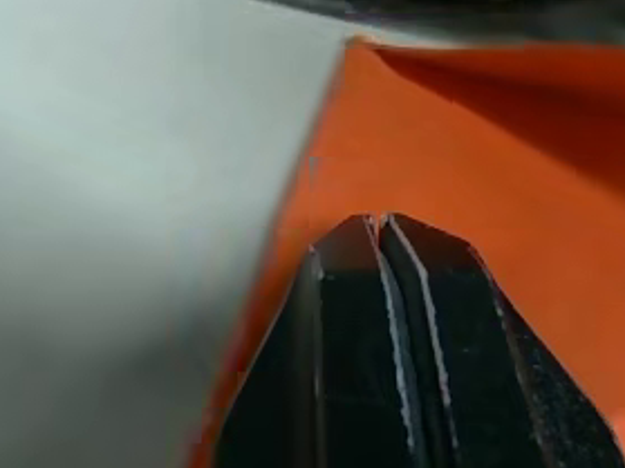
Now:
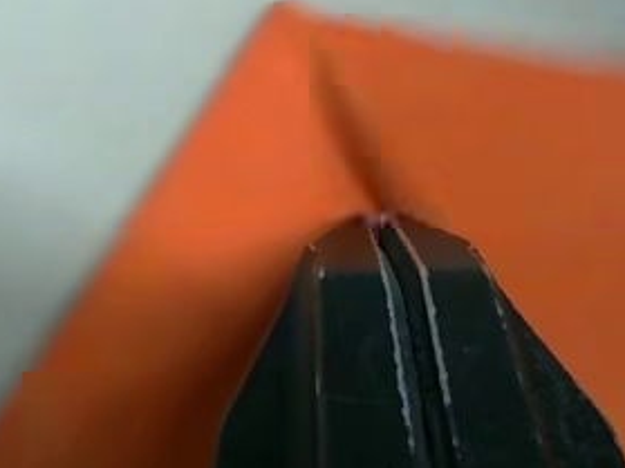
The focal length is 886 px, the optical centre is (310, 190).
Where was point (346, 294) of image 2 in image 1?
on the gripper
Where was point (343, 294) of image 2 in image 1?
on the gripper
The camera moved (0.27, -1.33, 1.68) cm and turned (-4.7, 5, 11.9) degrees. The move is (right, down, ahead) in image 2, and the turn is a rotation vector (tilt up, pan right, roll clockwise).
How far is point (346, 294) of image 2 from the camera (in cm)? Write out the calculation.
Match in image 1: it moves with the camera, so can't triangulate
Estimated depth ≈ 7.2 cm
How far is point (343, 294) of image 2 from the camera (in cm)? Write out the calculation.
Match in image 1: it moves with the camera, so can't triangulate
Estimated depth ≈ 7.2 cm
